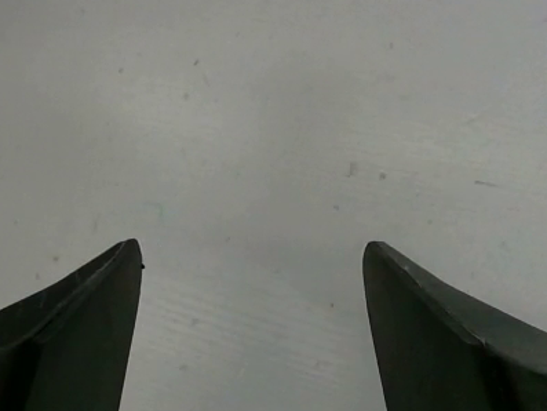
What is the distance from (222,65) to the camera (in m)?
0.284

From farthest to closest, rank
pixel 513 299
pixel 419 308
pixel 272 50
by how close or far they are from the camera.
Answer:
pixel 272 50
pixel 513 299
pixel 419 308

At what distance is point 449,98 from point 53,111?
214mm

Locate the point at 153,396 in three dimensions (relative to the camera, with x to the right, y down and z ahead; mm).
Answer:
(-63, 101, 286)

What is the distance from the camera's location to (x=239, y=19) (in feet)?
0.927

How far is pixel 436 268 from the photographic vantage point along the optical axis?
262 mm

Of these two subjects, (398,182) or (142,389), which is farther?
(142,389)

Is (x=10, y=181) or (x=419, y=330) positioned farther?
(x=10, y=181)

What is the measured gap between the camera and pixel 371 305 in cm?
14.4

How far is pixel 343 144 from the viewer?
0.271m

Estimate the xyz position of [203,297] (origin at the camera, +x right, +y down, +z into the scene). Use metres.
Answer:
(-0.037, 0.048, 0.283)

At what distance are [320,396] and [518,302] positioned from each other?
0.342 ft

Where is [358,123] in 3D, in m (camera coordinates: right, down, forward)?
(0.042, -0.041, 0.270)

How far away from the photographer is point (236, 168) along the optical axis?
0.922ft

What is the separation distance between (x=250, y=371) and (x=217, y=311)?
1.37 inches

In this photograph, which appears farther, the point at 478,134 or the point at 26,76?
the point at 26,76

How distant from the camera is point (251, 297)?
278mm

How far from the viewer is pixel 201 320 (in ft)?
0.927

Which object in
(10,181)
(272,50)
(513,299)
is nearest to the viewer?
(513,299)

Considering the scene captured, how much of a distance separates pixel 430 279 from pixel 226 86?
0.194 meters

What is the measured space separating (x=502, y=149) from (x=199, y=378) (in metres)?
0.188

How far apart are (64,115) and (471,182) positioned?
0.220 metres

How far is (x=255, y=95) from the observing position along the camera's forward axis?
28.0cm
